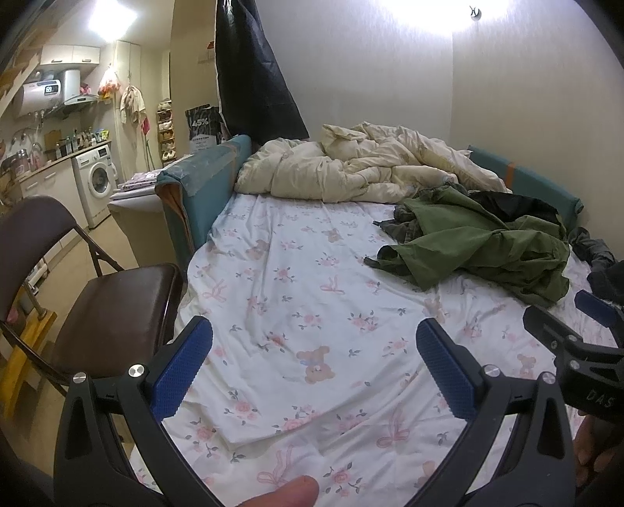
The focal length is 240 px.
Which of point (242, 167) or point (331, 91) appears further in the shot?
point (331, 91)

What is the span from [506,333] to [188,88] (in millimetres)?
1935

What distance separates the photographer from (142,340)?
361 millimetres

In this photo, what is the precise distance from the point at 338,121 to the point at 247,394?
5.423ft

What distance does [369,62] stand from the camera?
1.249m

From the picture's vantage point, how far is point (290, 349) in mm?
351

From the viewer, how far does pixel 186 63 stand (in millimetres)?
1096

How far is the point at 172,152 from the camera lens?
2.840m

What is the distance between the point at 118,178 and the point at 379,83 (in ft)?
9.389

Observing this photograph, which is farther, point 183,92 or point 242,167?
point 183,92

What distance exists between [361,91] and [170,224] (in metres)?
1.523

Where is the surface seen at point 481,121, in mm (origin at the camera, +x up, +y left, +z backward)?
(897, -1162, -1168)

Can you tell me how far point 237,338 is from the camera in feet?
1.171

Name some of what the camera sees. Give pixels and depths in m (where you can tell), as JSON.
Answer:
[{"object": "floral sheet", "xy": [312, 296], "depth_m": 0.455}, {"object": "rumpled cream duvet", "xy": [351, 168], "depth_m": 0.898}, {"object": "brown folding chair", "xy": [98, 304]}]

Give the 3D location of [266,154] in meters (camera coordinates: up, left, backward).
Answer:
(0.445, 0.212, -1.021)

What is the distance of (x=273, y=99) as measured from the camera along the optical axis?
107.1cm

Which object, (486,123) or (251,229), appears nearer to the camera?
(251,229)

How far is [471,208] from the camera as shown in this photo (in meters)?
0.541
